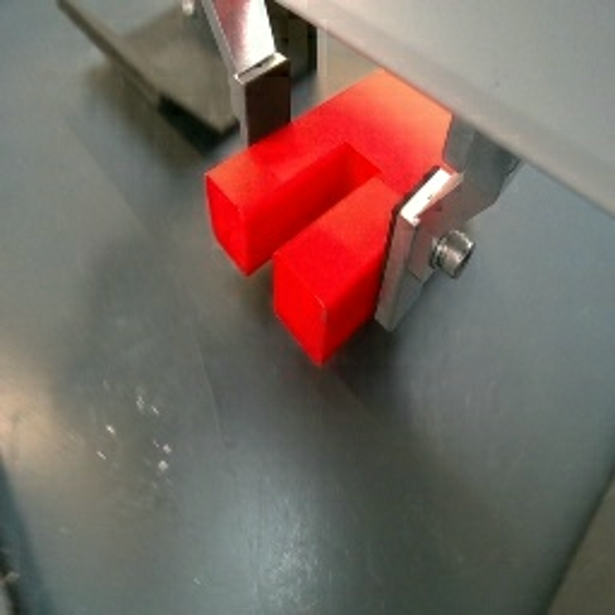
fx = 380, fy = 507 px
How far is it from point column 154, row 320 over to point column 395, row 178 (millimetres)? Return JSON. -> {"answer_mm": 109}
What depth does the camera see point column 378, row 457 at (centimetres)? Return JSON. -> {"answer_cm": 13.1}
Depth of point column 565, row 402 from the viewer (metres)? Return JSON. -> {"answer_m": 0.135}
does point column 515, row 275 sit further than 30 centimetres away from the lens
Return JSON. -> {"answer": false}
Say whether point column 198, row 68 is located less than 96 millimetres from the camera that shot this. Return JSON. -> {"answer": false}
